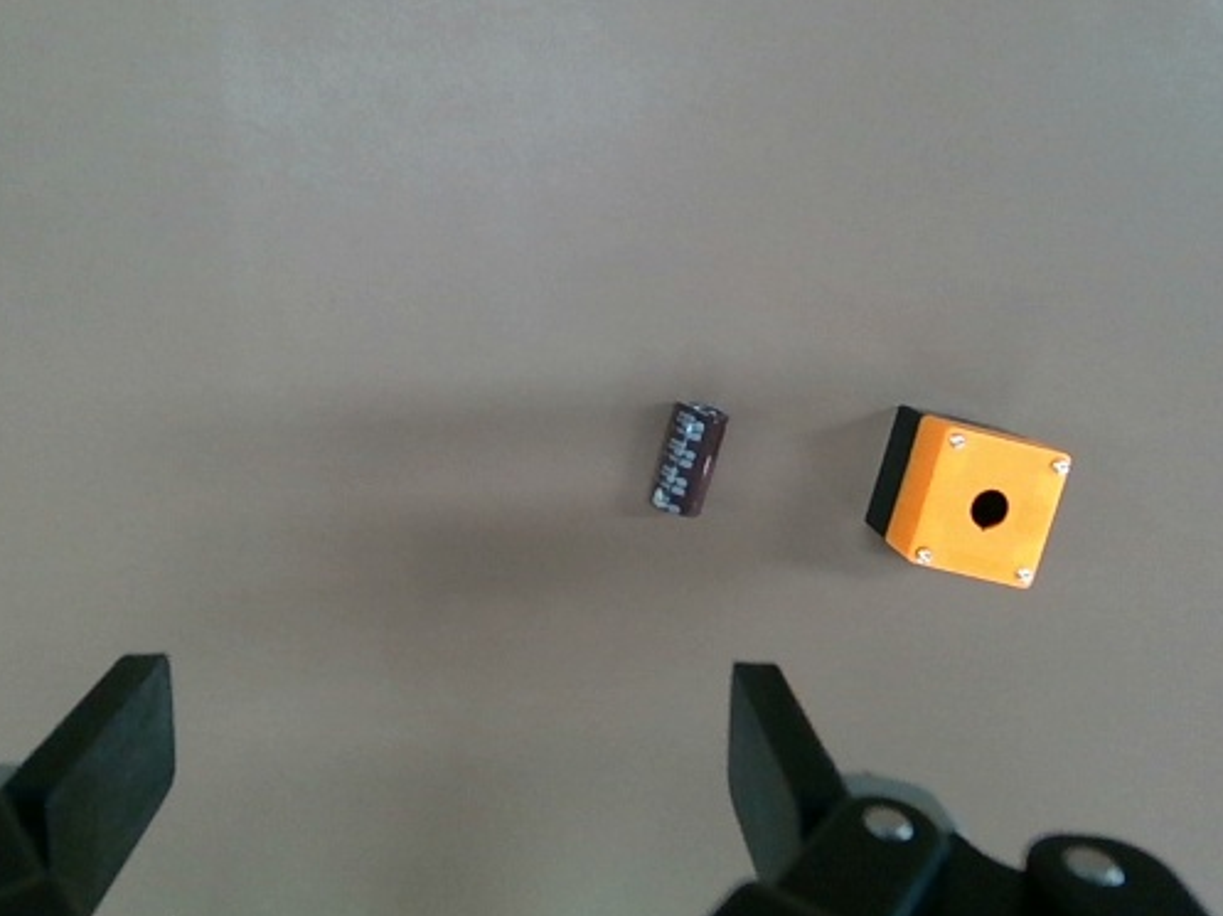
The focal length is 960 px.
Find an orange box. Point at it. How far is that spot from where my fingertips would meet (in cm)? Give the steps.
Where the fingertips would meet: pixel (460, 685), depth ≈ 16.4 cm
Orange box: pixel (968, 493), depth ≈ 51.5 cm
Forward = object depth - fingertip depth = 51.5 - 16.4 = 35.1 cm
Right of the fingertips ≈ 25.3 cm
Down from the fingertips ≈ 2.5 cm
Total distance = sqrt(forward^2 + right^2 + down^2) = sqrt(35.1^2 + 25.3^2 + 2.5^2) = 43.3 cm
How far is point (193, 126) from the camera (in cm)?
53.5
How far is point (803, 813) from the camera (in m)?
0.11
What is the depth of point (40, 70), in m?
0.53
